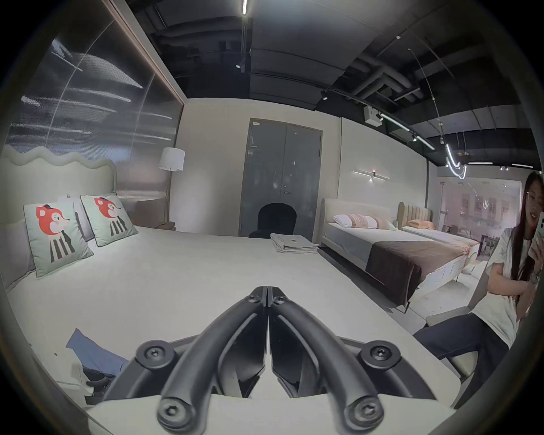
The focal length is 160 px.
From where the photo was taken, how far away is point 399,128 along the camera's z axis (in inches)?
106.84

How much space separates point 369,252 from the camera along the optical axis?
1.622 meters

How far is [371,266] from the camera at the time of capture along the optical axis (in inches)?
60.05

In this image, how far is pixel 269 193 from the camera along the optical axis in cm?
289.7

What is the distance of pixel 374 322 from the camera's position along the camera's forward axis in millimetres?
394

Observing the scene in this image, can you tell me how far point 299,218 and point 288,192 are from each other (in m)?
0.542

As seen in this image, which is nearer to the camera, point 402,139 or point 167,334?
point 167,334

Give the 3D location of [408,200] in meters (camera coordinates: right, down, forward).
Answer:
(3.727, -0.486, 3.347)

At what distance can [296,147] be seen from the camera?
2.832m

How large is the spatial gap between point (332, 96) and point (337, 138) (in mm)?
1083

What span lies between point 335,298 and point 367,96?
4459mm

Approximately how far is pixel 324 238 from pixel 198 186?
248.2 centimetres

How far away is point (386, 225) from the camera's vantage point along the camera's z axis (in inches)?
105.64

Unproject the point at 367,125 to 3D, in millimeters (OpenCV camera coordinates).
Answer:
(2290, -2213, 2995)

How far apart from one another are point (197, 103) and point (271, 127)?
1585 mm

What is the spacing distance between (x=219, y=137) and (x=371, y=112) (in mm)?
3408

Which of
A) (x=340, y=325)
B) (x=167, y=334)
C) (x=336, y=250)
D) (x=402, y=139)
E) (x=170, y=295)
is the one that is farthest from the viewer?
(x=402, y=139)

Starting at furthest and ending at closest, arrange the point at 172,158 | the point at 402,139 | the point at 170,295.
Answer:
the point at 402,139, the point at 172,158, the point at 170,295

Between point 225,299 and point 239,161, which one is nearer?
point 225,299

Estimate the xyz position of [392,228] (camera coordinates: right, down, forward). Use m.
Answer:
(2.457, 0.209, 2.683)

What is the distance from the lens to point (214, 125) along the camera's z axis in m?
2.551

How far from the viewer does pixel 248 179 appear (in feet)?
9.186

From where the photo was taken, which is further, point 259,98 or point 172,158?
point 259,98
